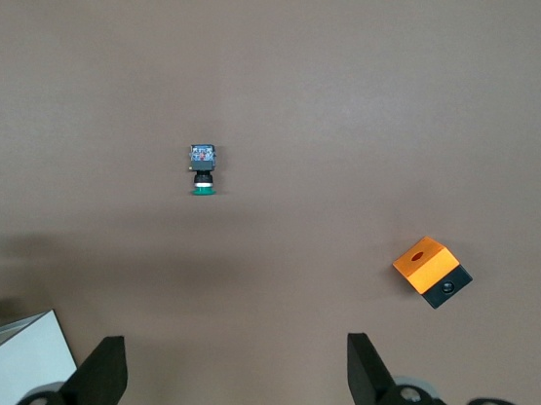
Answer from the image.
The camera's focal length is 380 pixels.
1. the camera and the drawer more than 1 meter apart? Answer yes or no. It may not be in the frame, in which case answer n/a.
n/a
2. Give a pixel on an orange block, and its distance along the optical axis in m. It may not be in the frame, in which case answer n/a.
<432, 271>, 0.549 meters
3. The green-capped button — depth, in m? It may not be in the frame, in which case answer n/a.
0.587 meters
